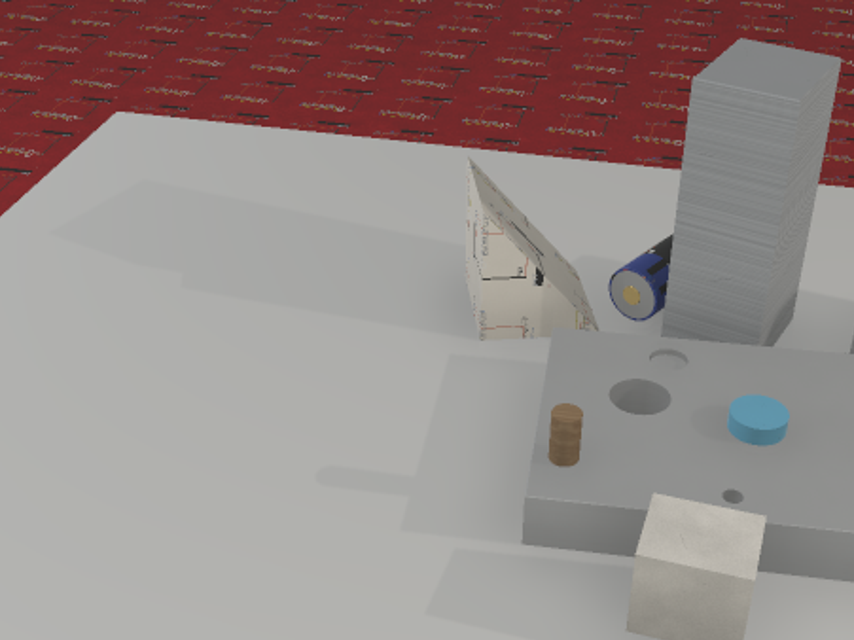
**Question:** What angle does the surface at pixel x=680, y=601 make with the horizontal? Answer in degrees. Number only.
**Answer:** 90

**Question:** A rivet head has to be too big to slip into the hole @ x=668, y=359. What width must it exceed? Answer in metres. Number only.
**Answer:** 0.02

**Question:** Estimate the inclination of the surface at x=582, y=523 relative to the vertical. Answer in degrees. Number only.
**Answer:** 0

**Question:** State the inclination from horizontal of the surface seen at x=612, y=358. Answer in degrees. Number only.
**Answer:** 0

